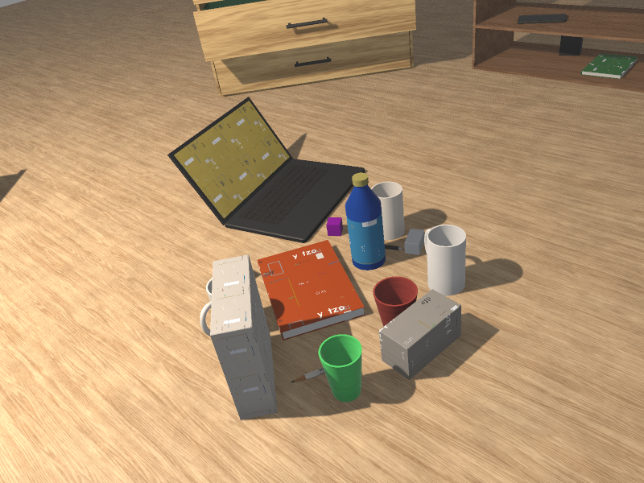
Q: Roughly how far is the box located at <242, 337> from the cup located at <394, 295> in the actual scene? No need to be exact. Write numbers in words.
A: thirty-three centimetres
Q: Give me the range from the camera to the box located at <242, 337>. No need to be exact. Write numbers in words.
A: seventy-six centimetres
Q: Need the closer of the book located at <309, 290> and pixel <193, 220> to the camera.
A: the book located at <309, 290>
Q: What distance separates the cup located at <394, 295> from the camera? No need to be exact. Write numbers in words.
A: ninety-nine centimetres
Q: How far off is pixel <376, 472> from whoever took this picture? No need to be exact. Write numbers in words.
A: seventy-six centimetres
